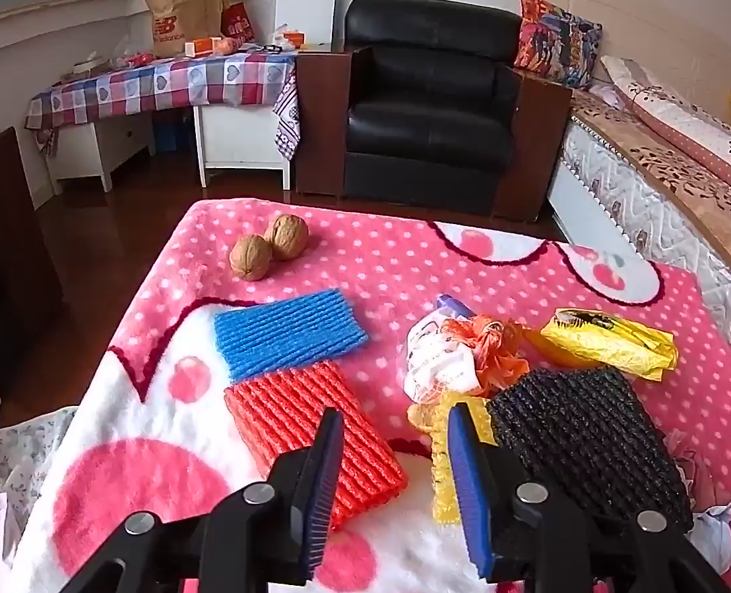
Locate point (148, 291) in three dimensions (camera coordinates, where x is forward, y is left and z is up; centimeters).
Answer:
(27.0, 16.0, 0.5)

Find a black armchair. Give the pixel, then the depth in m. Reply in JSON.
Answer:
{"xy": [427, 97], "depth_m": 1.424}

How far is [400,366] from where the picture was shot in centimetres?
24.1

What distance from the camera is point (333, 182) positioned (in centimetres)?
140.5

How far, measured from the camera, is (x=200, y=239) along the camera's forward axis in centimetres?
32.0

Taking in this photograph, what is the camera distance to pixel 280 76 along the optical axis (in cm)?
119.4

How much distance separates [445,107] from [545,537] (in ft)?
4.821

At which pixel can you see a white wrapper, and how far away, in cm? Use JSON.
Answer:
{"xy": [460, 354], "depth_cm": 18.6}

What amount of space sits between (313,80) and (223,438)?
124.8cm

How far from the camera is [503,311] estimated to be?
0.292m

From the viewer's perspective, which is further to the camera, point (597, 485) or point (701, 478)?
point (701, 478)

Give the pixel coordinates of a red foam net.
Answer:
(289, 409)

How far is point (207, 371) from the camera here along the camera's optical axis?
0.757ft

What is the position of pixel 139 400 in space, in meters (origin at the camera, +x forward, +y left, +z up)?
(0.209, 0.135, -0.059)

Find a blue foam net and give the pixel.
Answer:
(288, 334)

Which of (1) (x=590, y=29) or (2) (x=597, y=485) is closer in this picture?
(2) (x=597, y=485)

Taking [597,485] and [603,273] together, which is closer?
[597,485]

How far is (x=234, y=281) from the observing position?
0.299 m

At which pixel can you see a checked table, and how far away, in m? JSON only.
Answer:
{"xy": [163, 84], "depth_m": 1.210}

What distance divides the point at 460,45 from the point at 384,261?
5.161 feet

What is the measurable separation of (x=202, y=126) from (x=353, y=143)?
1.991 feet

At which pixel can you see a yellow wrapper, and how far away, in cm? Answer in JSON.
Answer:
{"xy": [611, 340], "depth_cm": 22.0}

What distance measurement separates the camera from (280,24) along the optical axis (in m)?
1.559
